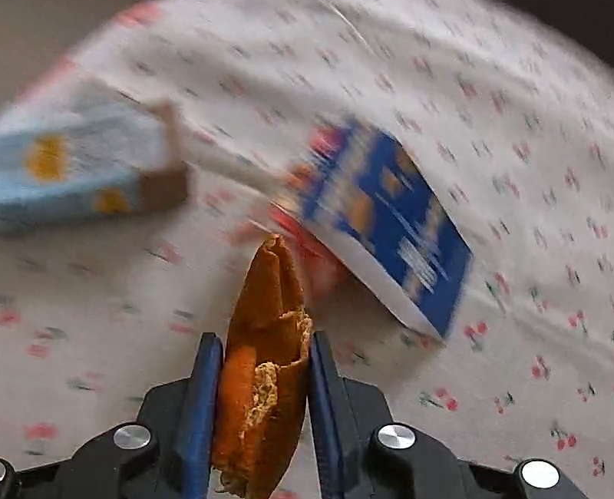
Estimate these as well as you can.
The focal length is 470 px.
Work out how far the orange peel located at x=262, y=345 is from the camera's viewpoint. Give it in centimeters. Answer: 11.5 cm
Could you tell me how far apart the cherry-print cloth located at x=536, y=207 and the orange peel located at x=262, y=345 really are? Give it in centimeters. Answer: 23.9 cm
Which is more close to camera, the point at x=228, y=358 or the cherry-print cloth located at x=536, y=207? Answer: the point at x=228, y=358
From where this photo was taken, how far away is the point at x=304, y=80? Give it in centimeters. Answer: 30.2 cm
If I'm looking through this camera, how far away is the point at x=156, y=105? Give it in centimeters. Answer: 23.2 cm
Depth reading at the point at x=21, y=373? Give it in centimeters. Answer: 18.5 cm
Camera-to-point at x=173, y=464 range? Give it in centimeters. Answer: 7.2 cm
